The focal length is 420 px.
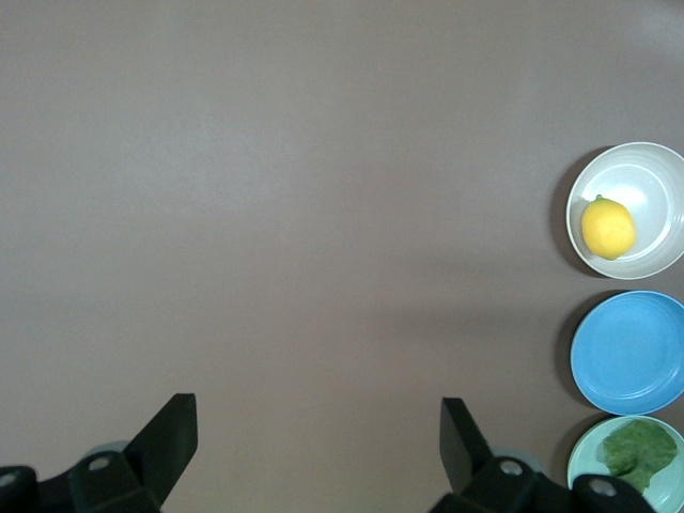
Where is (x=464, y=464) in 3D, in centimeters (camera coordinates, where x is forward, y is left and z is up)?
(12.0, -3.5, -5.9)

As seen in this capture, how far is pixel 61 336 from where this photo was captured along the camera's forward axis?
2.072 ft

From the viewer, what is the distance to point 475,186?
60.9 centimetres

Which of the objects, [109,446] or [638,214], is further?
[109,446]

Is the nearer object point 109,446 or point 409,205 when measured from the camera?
point 409,205

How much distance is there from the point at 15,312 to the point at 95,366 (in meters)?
0.143

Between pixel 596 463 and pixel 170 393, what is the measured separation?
690 mm

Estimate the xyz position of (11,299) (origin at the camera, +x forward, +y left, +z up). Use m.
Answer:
(0.623, 0.507, -0.059)

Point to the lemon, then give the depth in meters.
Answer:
(607, 229), 0.564 meters

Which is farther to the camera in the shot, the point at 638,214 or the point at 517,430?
the point at 517,430

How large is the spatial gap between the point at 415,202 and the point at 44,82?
0.556 meters

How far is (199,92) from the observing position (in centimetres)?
58.7

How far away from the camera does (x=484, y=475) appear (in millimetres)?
104

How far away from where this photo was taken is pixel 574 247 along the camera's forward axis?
60.1cm

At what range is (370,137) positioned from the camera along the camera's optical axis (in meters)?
0.598

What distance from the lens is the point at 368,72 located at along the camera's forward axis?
1.923 feet

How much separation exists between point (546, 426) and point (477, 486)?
0.671 meters

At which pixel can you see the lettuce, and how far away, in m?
(637,450), 0.653 m

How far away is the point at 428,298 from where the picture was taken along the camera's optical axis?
2.071 feet
